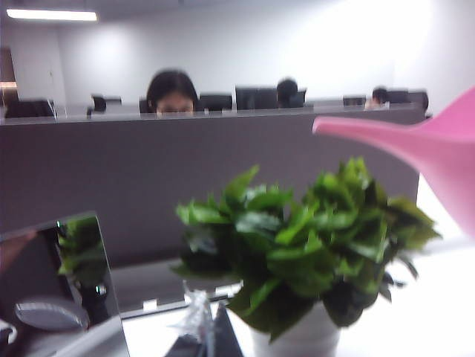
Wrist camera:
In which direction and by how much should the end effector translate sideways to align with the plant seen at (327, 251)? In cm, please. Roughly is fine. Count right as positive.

8

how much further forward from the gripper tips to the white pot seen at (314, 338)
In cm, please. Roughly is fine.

22

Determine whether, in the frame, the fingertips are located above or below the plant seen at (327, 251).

below

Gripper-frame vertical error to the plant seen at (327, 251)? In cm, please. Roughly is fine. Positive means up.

-12

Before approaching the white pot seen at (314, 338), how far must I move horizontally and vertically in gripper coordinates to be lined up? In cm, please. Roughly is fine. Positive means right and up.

(10, -31)

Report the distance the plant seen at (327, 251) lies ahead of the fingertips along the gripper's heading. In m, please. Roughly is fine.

0.17

